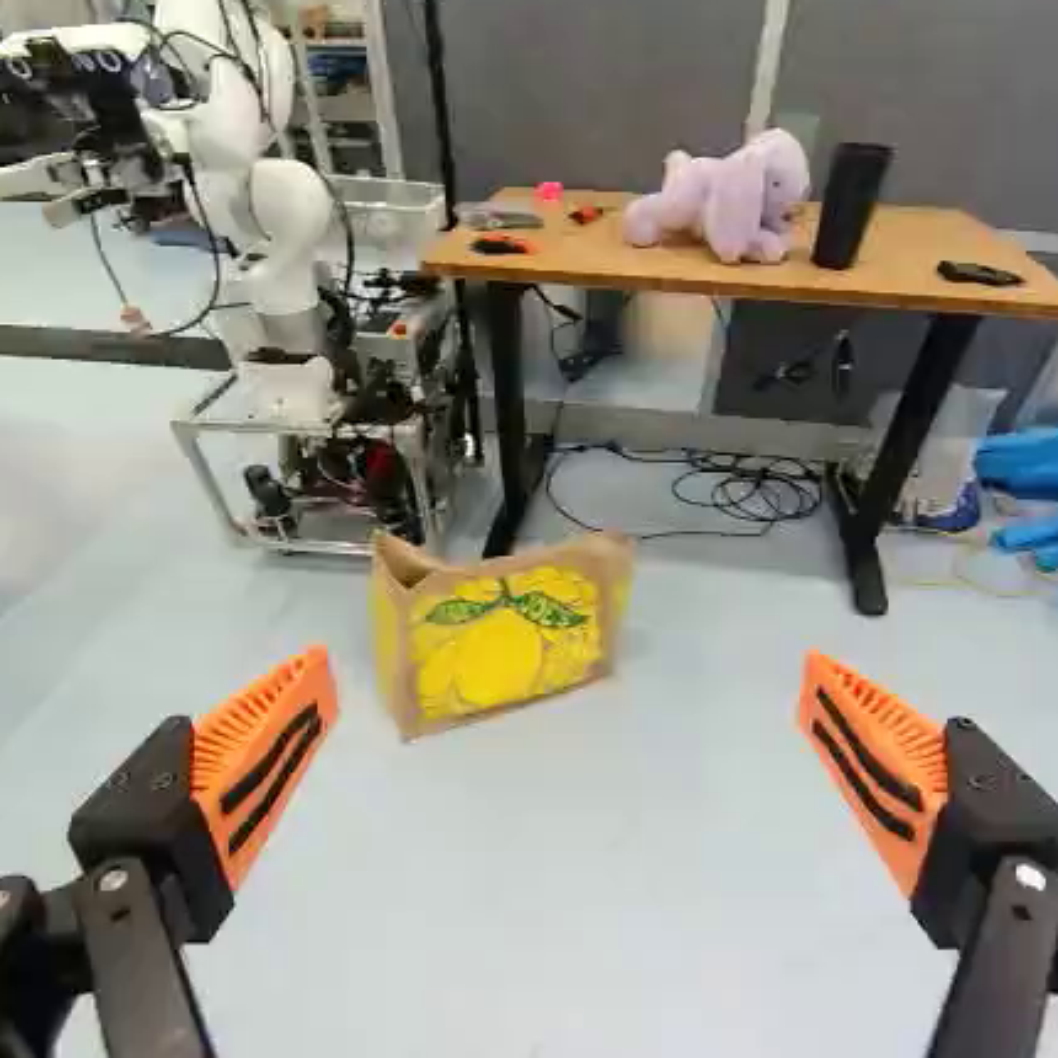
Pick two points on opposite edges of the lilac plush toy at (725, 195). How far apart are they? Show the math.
Real span ≈ 26.6 cm
Opposite edges: (648, 195), (805, 195)
Apparent span = 805 − 648 = 157 px
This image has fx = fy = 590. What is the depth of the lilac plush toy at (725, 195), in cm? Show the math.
Depth = focal length × real span / apparent span = 590 × 26.6 / 157 = 100.0 cm
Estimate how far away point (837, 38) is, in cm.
117.6
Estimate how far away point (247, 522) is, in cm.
141.7
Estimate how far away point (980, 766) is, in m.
0.125
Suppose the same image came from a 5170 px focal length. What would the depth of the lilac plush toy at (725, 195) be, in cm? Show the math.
Depth = focal length × real span / apparent span = 5170 × 26.6 / 157 = 875.9 cm
